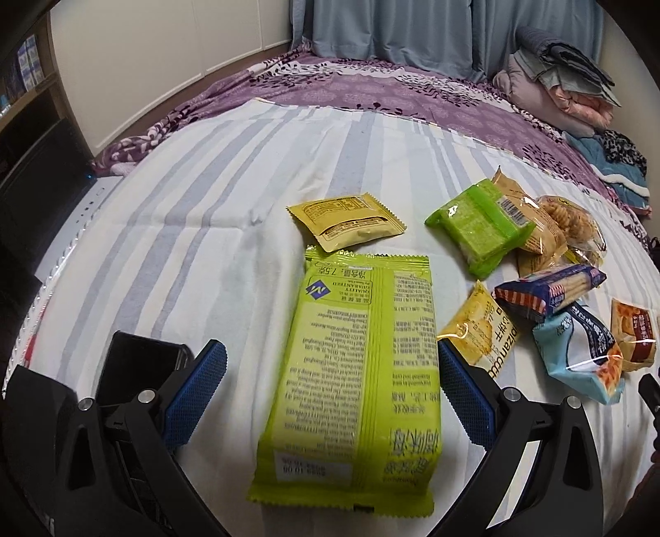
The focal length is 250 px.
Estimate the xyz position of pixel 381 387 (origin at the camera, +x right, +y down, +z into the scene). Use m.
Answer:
(0.020, 0.044, 0.087)

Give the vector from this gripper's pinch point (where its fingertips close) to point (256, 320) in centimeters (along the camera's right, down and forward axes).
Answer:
(-4.4, -0.4, 2.3)

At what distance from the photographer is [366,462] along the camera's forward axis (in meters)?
0.071

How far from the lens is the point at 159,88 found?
399mm

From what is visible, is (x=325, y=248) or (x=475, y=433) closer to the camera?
(x=475, y=433)

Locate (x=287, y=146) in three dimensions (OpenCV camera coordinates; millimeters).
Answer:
(-49, -154, 287)

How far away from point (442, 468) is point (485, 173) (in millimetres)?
335

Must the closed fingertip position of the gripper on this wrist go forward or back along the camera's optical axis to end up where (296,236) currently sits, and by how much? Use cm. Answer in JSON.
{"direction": "forward", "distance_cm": 4.4}

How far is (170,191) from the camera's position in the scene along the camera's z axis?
23.6 centimetres

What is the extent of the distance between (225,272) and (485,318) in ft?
0.592

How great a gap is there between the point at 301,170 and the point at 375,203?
0.302 ft

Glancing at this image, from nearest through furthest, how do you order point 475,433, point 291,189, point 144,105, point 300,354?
point 475,433 → point 300,354 → point 291,189 → point 144,105

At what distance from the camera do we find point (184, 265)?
0.590ft

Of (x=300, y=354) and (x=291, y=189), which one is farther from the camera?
(x=291, y=189)

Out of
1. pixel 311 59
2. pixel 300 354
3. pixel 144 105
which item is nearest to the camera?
pixel 300 354

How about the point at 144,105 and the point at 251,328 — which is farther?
the point at 144,105

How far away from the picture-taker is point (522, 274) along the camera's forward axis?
167mm

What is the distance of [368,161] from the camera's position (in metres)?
0.265

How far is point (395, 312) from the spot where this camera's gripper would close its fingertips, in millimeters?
40

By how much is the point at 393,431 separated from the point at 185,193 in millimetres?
272

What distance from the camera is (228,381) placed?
0.130m

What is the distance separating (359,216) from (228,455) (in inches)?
7.18

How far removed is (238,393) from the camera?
0.126 metres

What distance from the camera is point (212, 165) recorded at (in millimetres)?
266

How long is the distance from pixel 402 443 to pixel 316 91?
2.623 ft

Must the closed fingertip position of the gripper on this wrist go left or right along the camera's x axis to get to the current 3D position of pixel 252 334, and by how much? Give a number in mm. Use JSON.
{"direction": "left", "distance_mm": 46}

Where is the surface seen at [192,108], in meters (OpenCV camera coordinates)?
(-0.366, -0.442, 0.513)
